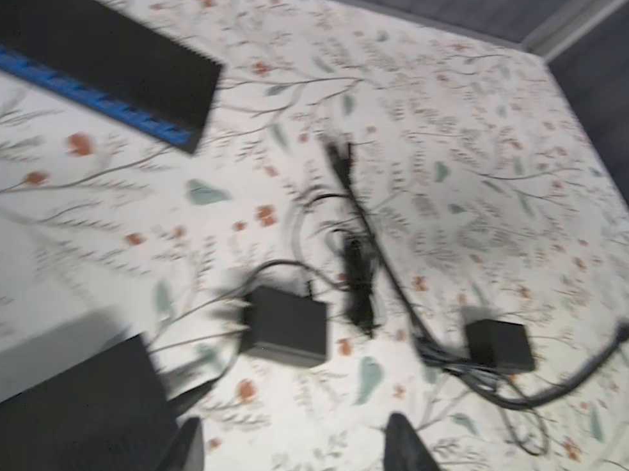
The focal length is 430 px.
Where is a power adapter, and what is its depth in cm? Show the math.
Location: (286, 319)
Opposite edges: (243, 319), (327, 333)
Size in pixels = sqrt((327 - 243)^2 + (333 - 319)^2) = 85 px
Physical size: about 5.2 cm
Distance = focal length * physical size / size in pixels = 430 * 5.2 / 85 = 26.3 cm
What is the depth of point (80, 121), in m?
0.27
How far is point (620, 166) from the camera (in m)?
0.68
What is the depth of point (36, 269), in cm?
22.3
